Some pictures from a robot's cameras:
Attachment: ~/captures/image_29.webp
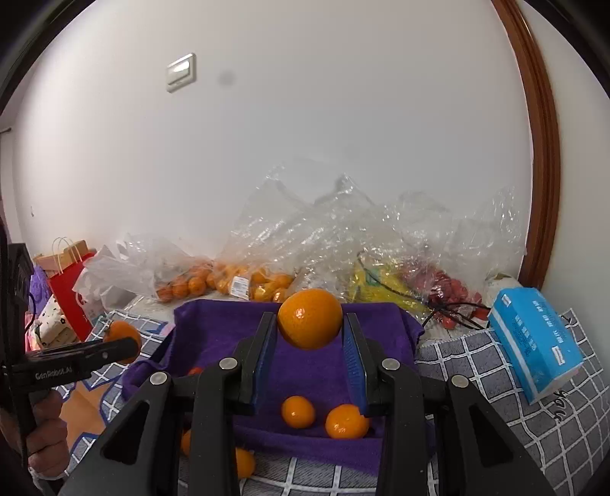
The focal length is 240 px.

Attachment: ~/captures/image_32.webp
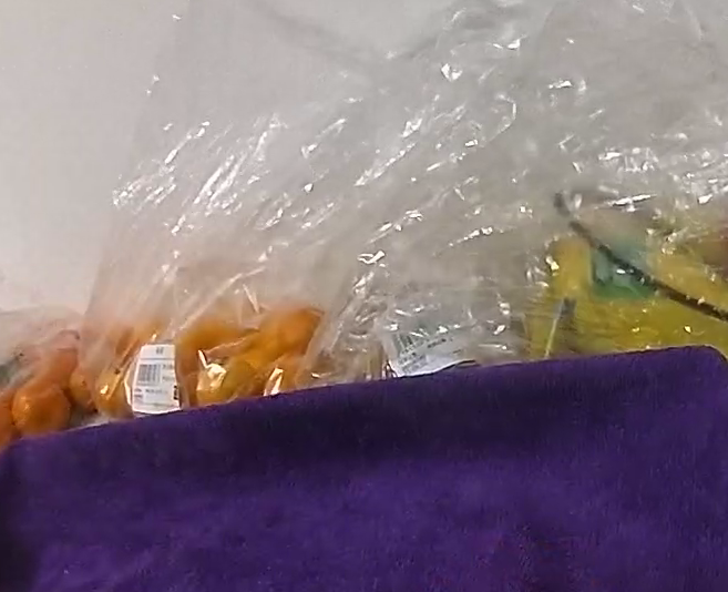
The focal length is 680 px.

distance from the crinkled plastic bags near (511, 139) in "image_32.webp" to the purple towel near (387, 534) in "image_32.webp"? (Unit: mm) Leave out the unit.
173
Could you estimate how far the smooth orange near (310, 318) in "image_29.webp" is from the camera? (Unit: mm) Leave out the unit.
109
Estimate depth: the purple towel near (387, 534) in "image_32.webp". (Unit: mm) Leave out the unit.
220
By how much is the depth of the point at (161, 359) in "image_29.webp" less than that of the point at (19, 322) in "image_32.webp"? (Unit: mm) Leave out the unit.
146
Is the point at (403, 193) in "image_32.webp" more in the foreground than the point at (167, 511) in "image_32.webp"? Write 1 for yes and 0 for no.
0
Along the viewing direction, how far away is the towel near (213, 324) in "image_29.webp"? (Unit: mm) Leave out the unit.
352
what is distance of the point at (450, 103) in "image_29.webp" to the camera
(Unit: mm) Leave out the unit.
311
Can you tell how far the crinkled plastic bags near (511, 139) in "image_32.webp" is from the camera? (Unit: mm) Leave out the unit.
289
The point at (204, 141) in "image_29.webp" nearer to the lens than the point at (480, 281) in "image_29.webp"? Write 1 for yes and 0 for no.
0
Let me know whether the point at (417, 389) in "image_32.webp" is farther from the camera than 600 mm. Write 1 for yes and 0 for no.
0
